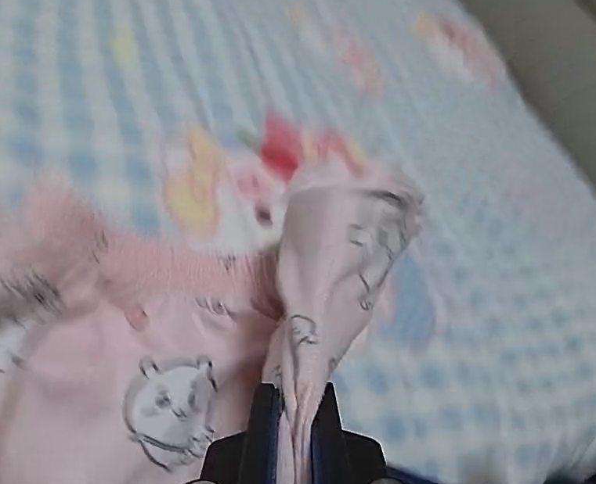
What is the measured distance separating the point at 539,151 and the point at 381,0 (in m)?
0.298

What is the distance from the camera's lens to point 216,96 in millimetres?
261

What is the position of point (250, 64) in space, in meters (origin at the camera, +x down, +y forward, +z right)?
(-0.120, 0.308, -0.032)

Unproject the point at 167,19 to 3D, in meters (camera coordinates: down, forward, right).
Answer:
(-0.142, 0.276, -0.082)

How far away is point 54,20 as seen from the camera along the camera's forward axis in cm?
20.7

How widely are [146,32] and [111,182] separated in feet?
0.407

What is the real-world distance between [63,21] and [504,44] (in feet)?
2.916

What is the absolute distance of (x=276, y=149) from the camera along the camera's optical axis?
26.7 centimetres

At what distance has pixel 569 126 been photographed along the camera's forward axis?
2.465 ft

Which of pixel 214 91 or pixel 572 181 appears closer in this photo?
pixel 214 91

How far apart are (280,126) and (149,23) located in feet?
0.339

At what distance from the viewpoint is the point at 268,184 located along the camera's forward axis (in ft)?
0.798

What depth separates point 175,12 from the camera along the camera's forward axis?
0.288 m

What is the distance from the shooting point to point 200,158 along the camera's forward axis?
22.1cm

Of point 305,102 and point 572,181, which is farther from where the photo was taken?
point 572,181

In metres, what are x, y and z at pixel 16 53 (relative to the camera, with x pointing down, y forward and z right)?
(-0.088, 0.181, -0.127)

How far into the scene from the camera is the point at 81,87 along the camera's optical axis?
0.197 metres

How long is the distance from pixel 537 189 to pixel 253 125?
0.368m

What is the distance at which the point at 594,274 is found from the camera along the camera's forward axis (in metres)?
0.430

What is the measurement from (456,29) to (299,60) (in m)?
0.464
